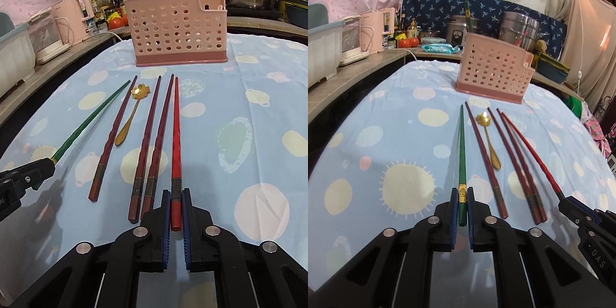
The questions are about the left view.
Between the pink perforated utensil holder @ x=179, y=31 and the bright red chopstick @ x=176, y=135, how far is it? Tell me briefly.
Just about 8.6 inches.

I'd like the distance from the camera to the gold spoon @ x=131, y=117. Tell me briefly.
Looks like 9.1 inches.

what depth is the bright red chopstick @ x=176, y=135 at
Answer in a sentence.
It's about 7.3 inches away.

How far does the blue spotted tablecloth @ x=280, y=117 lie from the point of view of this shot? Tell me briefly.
Around 6.8 inches.

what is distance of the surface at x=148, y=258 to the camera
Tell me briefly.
2.5 inches from the camera.

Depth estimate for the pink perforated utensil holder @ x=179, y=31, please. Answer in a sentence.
The camera is 10.7 inches from the pink perforated utensil holder @ x=179, y=31.

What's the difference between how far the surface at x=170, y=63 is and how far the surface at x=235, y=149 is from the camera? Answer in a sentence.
That's about 6.3 inches.

